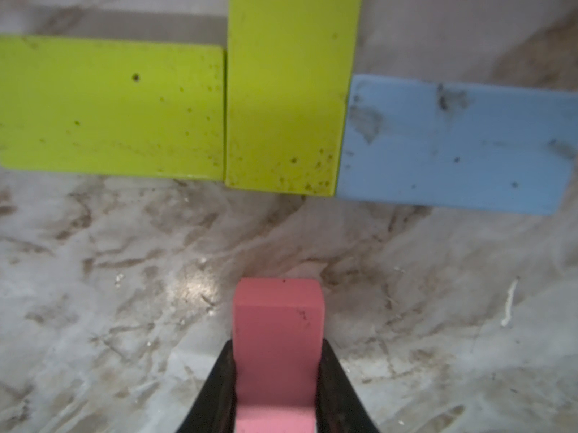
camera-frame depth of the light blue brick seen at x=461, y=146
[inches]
2.5 inches.
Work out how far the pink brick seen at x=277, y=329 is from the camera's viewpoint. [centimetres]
7.4 centimetres.
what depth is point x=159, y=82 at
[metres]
0.056 metres.
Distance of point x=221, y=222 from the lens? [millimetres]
82 millimetres.
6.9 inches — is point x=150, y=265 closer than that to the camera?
Yes.
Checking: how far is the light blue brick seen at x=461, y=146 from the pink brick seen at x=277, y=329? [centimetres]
6.8 centimetres.
